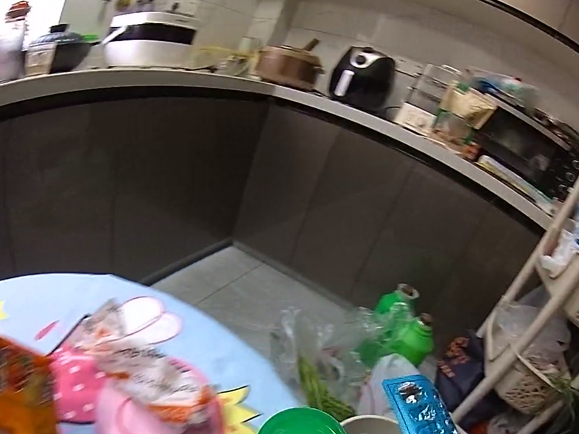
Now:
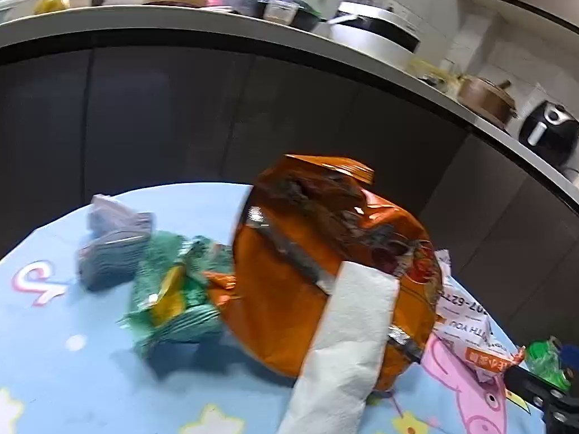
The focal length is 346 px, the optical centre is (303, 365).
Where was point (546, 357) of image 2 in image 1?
[394, 309]
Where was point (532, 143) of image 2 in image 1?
[340, 94]
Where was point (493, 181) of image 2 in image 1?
[305, 145]
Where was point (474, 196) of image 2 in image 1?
[289, 166]
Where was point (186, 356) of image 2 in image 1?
out of view
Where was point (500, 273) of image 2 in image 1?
[335, 235]
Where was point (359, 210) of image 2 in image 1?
out of view
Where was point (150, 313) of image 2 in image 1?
out of view
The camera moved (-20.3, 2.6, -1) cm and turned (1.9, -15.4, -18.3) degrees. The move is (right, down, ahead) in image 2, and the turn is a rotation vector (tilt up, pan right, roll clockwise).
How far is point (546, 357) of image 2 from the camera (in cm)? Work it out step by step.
Same point in image 1: (394, 309)
Lens distortion: too large to triangulate
Estimated depth: about 86.0 cm
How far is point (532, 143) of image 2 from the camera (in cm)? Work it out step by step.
Same point in image 1: (340, 94)
Lens distortion: too large to triangulate
Estimated depth: about 97.2 cm
